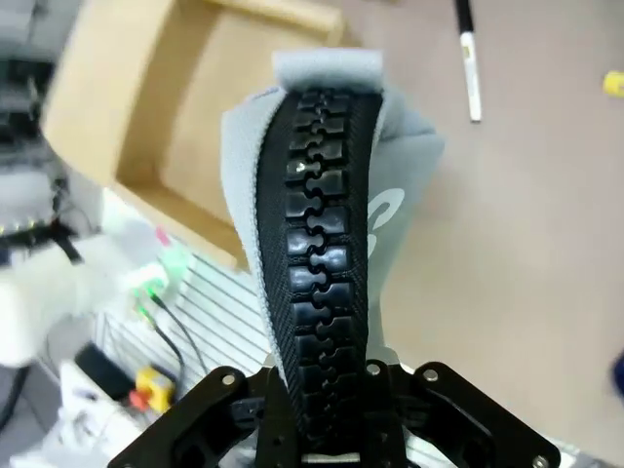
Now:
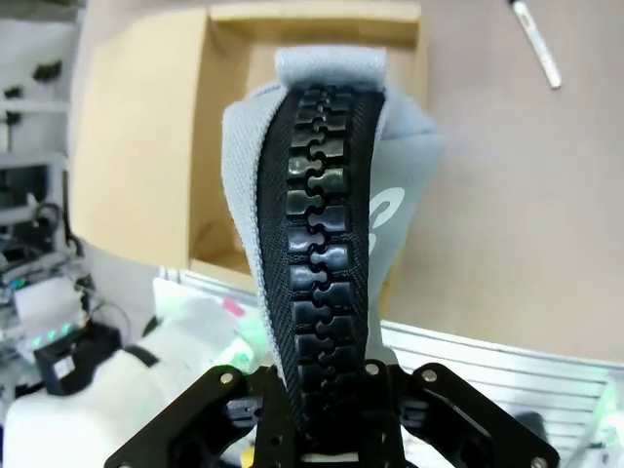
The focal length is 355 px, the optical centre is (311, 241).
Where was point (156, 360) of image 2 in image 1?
[81, 261]
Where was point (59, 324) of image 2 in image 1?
[27, 216]
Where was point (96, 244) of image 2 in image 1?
[56, 151]
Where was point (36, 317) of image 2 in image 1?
[10, 204]
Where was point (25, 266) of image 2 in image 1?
[11, 154]
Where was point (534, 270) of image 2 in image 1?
[401, 281]
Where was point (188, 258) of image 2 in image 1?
[114, 181]
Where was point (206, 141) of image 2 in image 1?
[152, 90]
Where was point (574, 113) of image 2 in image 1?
[487, 150]
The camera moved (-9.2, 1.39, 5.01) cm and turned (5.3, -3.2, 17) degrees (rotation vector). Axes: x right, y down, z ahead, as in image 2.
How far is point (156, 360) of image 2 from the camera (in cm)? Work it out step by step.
Same point in image 1: (81, 261)
Lens distortion: too large to triangulate
Depth by eye ≈ 42.9 cm
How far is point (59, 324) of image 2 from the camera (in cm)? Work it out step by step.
Same point in image 1: (27, 216)
Lens distortion: too large to triangulate
Depth by eye ≈ 173.7 cm
